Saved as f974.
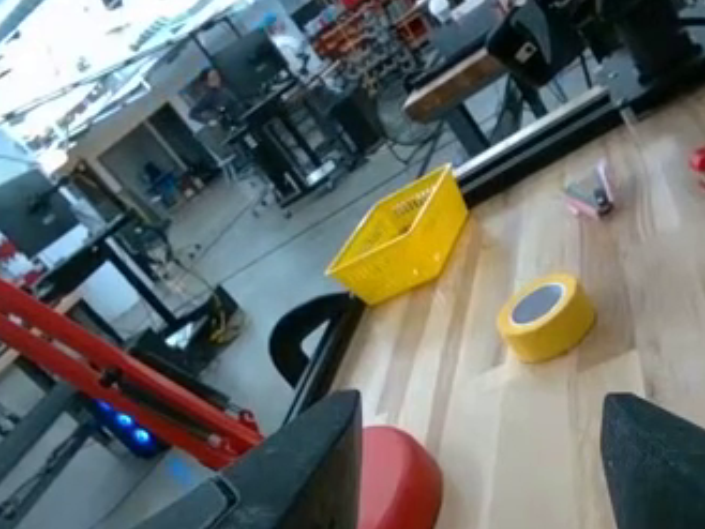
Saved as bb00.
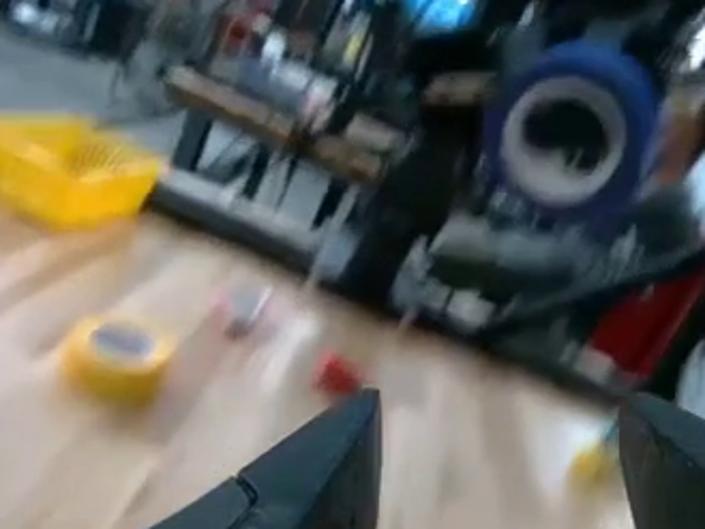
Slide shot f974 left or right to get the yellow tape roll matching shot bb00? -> left
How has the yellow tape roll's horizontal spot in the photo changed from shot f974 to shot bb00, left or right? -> left
